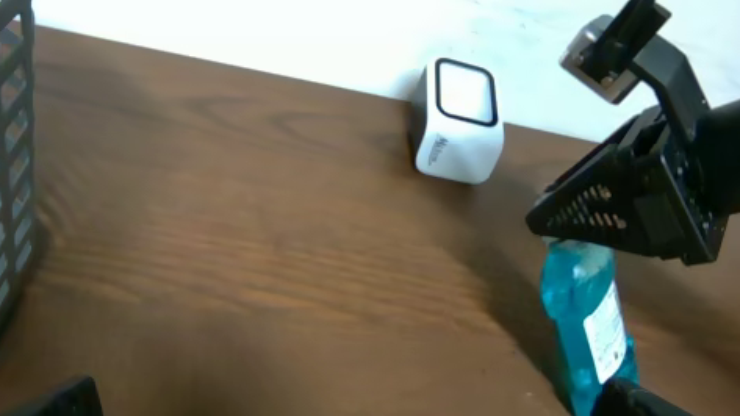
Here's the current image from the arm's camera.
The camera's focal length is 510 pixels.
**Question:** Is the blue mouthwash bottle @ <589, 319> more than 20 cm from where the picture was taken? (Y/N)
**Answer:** Y

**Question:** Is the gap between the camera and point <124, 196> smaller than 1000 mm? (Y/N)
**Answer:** Y

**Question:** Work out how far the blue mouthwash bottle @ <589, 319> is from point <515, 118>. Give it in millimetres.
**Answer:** around 421 mm

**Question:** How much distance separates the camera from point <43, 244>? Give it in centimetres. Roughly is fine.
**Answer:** around 35 cm

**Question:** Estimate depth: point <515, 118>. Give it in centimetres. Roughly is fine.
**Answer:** around 71 cm

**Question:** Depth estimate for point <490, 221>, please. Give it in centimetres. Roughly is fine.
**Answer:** around 54 cm

